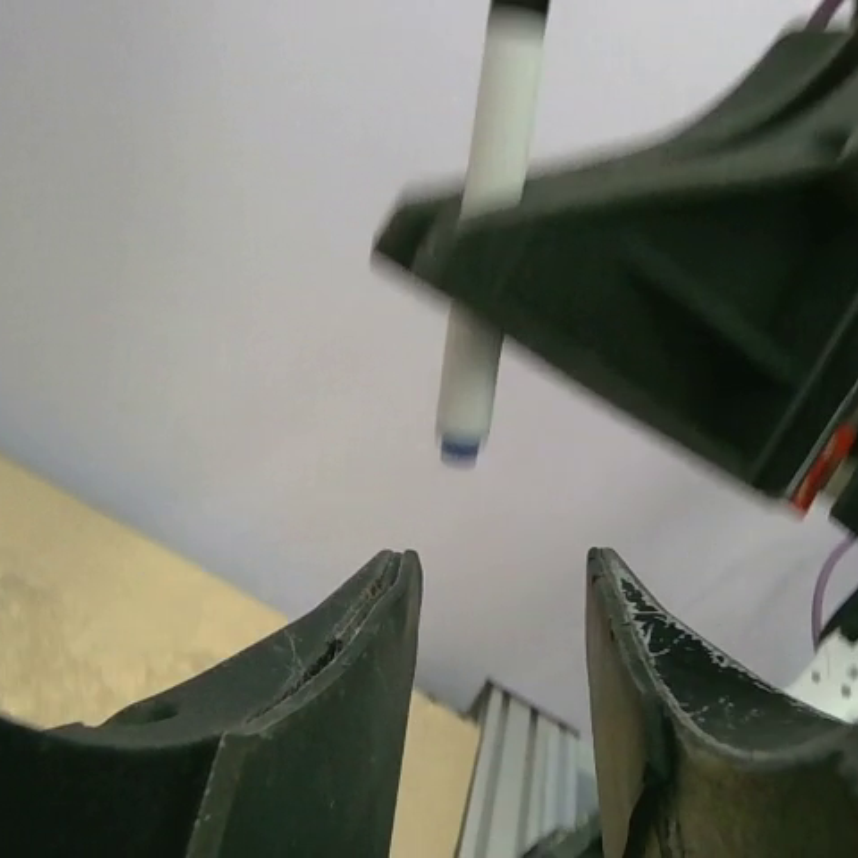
Distance of the white pen from the gripper fingertips? Give it in centimeters. Format: JSON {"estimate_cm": 8.2}
